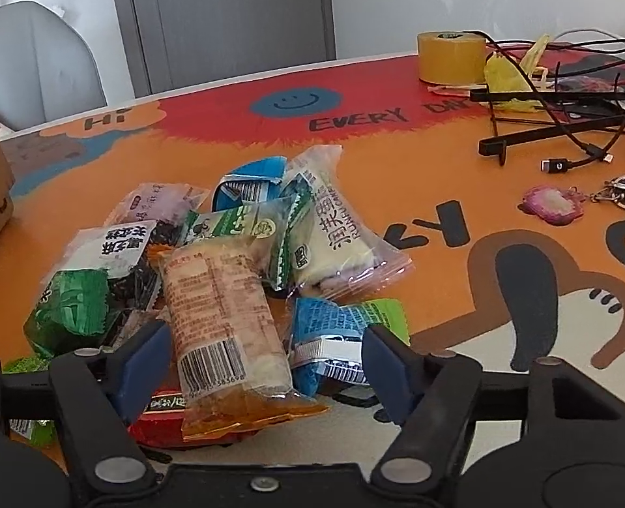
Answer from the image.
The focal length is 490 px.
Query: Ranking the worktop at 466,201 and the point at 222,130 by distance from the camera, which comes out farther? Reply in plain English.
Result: Comparing how far the worktop at 466,201 and the point at 222,130 are from the camera, the farther is the point at 222,130.
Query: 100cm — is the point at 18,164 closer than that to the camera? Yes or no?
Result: Yes
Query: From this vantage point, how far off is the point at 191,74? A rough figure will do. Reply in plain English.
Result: The camera is separated from the point at 191,74 by 184cm.
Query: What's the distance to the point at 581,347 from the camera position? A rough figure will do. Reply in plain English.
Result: The distance between the lens and the point at 581,347 is 20cm.
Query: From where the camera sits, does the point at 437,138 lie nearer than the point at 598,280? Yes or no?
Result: No
